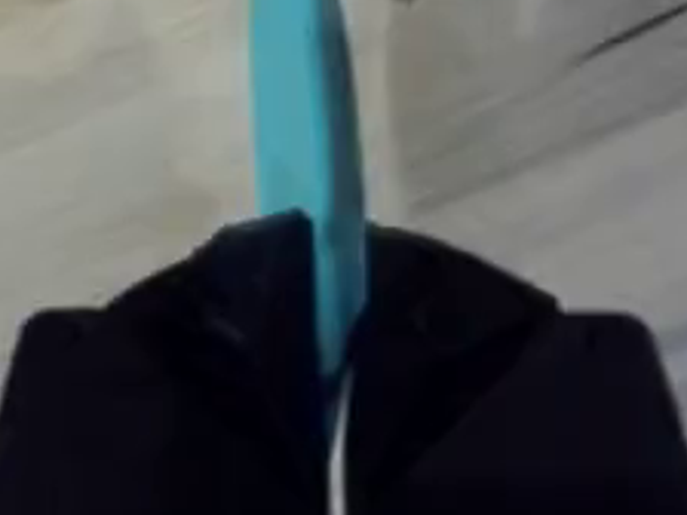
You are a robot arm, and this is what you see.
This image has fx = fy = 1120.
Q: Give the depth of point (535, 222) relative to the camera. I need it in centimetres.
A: 43.8cm
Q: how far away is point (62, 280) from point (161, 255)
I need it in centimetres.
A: 4.1cm
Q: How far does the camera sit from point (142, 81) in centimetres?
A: 44.0cm
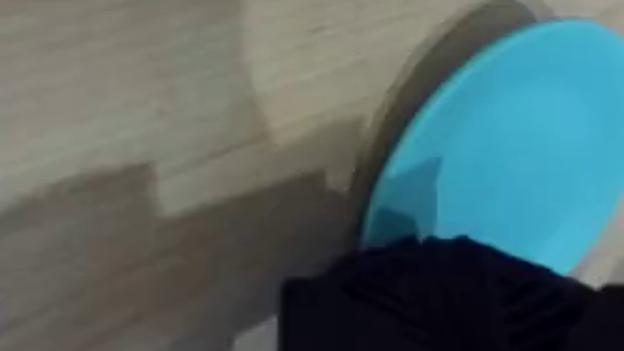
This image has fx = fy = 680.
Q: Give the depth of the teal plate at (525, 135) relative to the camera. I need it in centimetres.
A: 21.5cm
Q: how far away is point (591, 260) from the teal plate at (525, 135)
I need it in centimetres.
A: 15.8cm
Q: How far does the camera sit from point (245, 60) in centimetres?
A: 14.7cm
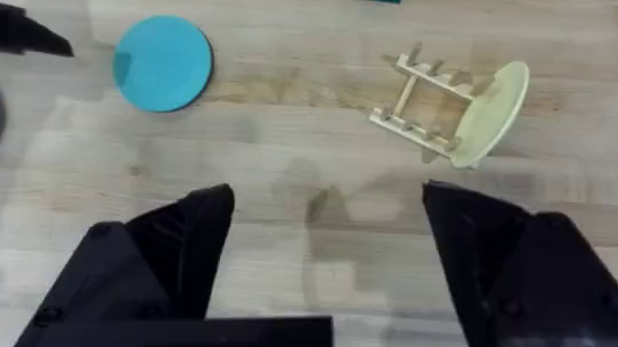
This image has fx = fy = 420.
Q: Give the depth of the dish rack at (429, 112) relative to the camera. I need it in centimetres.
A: 46.0cm
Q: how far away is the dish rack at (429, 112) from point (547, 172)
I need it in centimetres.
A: 14.4cm
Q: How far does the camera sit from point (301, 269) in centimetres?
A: 45.9cm
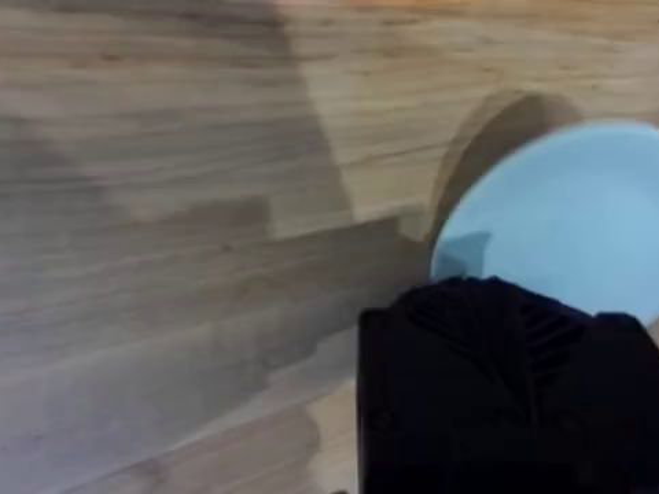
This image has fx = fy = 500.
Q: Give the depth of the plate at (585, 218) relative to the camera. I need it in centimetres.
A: 20.1cm
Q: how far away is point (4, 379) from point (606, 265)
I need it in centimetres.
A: 21.7cm
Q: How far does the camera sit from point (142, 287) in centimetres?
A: 13.7cm
